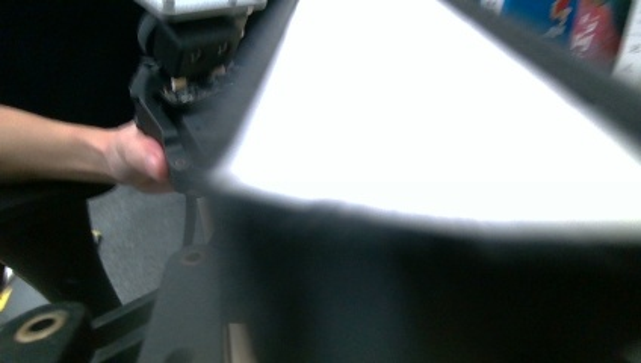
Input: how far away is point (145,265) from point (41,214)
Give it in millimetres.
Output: About 1281 millimetres.
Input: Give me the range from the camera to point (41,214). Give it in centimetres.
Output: 34.8 centimetres from the camera.
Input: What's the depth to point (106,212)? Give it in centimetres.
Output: That's 170.8 centimetres.
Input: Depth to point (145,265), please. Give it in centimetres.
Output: 147.9 centimetres or so.
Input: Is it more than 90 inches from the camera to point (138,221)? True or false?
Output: False
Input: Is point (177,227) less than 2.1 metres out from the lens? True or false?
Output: True
